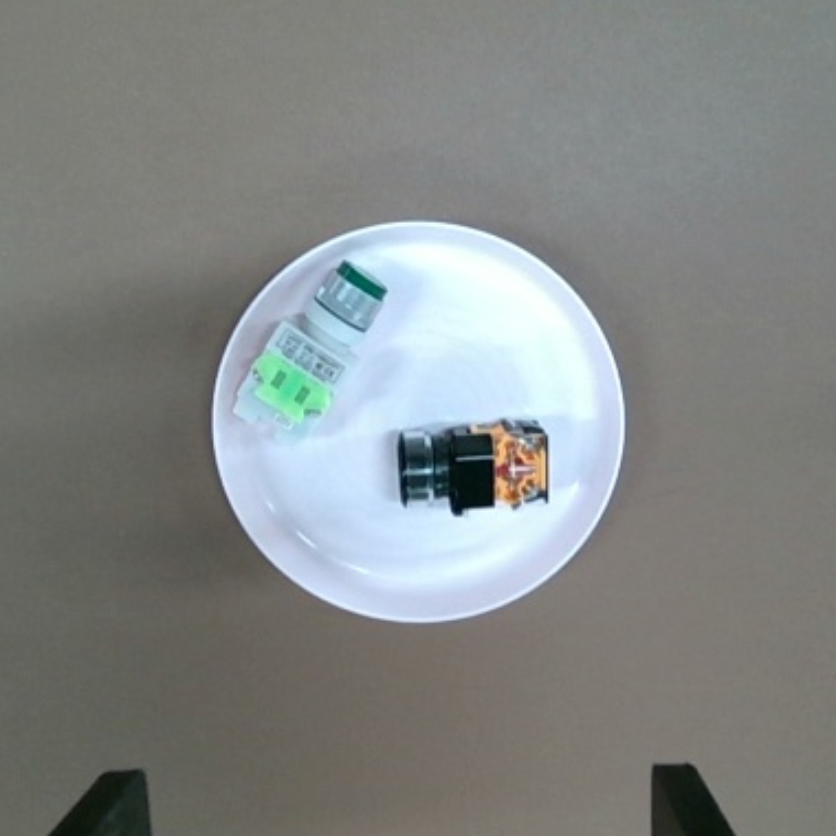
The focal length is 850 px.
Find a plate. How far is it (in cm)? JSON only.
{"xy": [478, 337], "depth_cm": 38.7}
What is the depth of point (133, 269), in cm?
37.6
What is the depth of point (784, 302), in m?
0.39
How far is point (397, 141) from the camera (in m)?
0.36
